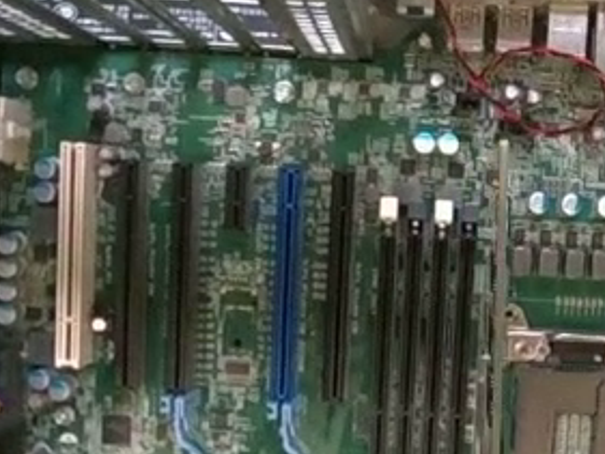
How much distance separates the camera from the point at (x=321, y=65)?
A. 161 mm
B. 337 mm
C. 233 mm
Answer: B
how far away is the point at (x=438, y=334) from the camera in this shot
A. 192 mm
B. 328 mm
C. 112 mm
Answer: B
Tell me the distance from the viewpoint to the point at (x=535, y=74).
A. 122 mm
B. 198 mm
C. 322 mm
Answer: C
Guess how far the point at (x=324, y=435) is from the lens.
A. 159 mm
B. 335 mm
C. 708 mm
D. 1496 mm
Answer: B
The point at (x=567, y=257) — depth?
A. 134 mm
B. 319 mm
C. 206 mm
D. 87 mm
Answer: B
